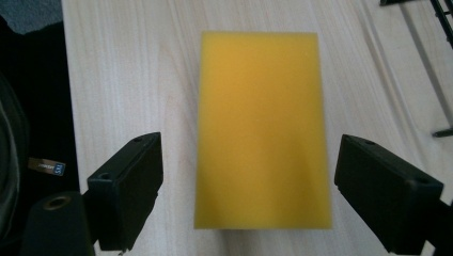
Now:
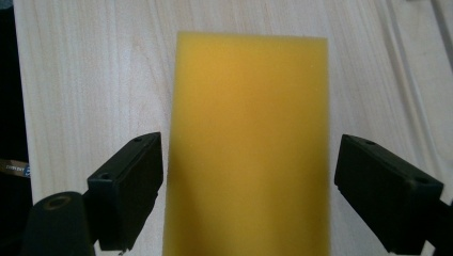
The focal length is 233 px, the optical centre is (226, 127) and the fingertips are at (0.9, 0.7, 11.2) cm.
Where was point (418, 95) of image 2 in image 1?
[396, 80]
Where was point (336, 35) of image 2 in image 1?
[325, 35]
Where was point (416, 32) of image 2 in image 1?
[390, 31]
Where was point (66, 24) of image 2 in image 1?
[106, 33]
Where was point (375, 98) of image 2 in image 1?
[361, 84]
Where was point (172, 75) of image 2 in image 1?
[193, 72]
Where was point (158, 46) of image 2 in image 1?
[180, 47]
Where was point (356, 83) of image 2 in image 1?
[344, 73]
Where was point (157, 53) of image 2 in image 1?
[180, 54]
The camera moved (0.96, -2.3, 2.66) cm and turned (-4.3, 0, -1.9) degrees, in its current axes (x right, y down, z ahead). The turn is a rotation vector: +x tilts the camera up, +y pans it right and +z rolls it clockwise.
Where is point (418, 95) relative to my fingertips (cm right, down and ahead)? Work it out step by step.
In image 1: (396, 80)
Lens distortion: small
Corrected for the turn = (396, 80) rotated by (4.3, 0, 1.9) degrees = (401, 67)
Shift in y = 67 − 95 = -28 px
Pixels from centre = 67 − 127 = -60 px
Depth = (focal length × move down − pixels from centre × move ahead) ÷ shift = (233 × (-2.3) − (-60) × 2.66) ÷ (-28) = (-535.9 − (-159.6)) ÷ (-28) = -376.3 ÷ (-28) = 13.4 cm
Right of the camera ≈ 11.2 cm
Down from the camera ≈ -1.9 cm
From the fingertips = (right, down, depth) − fingertips = (11.2, -1.9, 13.4) − (0.9, 0.7, 11.2) = (10.3, -2.6, 2.2) cm
Would closing now pinch that exact spot? no
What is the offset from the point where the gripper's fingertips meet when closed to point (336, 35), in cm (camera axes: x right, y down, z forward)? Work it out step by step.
In image 1: (325, 35)
Lens distortion: small
Corrected for the turn = (325, 35) rotated by (4.3, 0, 1.9) degrees = (332, 18)
Shift in y = 18 − 35 = -17 px
Pixels from centre = 18 − 127 = -109 px
Depth = (focal length × move down − pixels from centre × move ahead) ÷ shift = (233 × (-2.3) − (-109) × 2.66) ÷ (-17) = (-535.9 − (-289.94)) ÷ (-17) = -245.96 ÷ (-17) = 14.5 cm
Right of the camera = (x − centre x) × depth ÷ focal length = (336 − 226) × 14.5 ÷ 233 = 6.8 cm
Down from the camera = (y − centre y) × depth ÷ focal length = (35 − 127) × 14.5 ÷ 233 = -5.7 cm
From the fingertips = (right, down, depth) − fingertips = (6.8, -5.7, 14.5) − (0.9, 0.7, 11.2) = (5.9, -6.4, 3.3) cm
Would closing now pinch that exact spot? no
